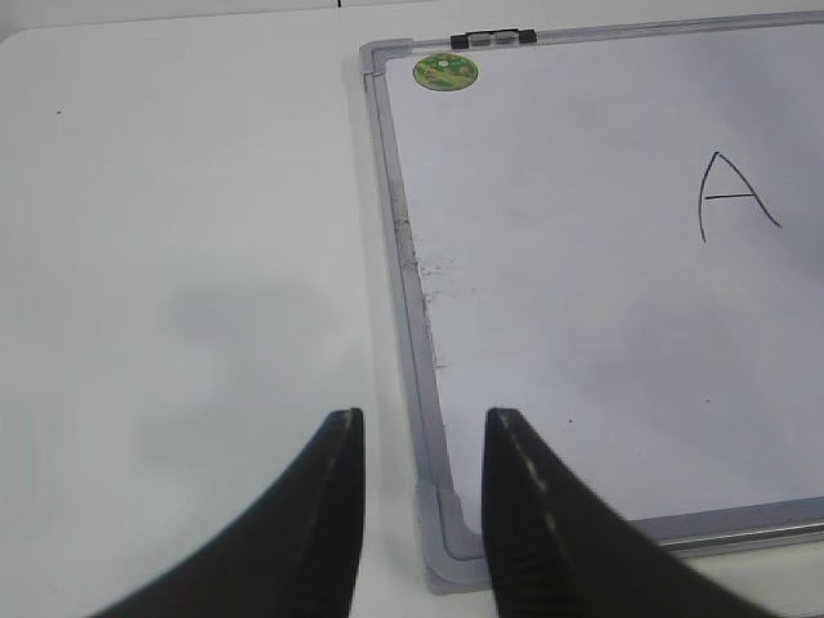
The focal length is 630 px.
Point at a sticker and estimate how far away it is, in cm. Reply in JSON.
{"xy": [442, 71], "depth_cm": 53.7}
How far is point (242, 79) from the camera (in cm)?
54.1
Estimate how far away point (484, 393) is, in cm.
34.7
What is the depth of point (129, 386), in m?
0.36
